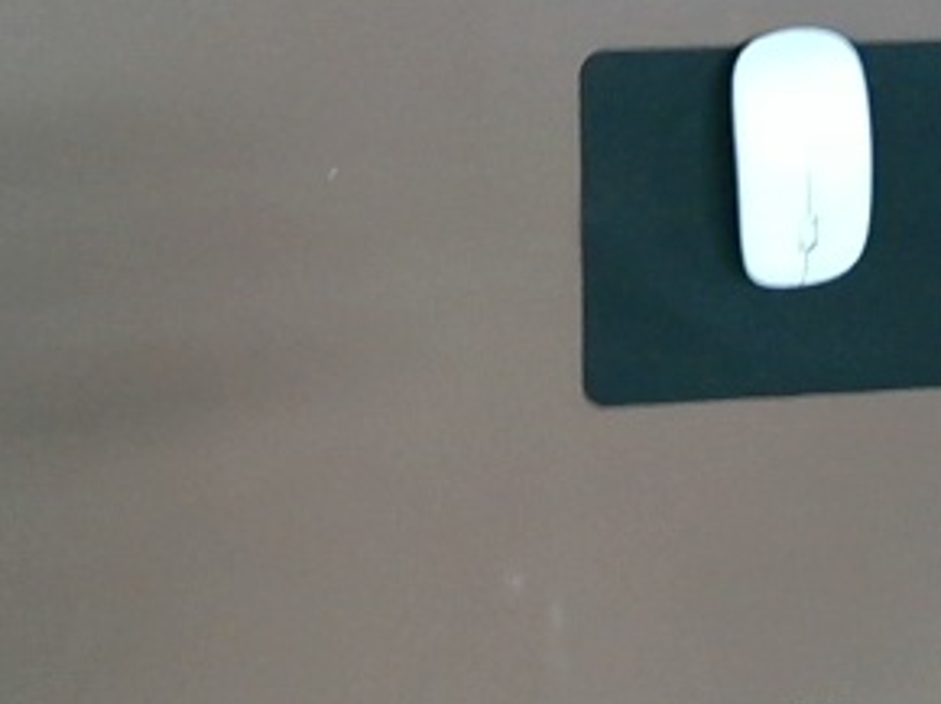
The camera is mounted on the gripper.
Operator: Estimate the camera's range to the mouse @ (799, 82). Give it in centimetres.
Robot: 53.0 centimetres.
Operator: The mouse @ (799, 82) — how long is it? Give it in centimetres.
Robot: 11.3 centimetres.
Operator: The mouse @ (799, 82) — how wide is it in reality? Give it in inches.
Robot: 2.3 inches.
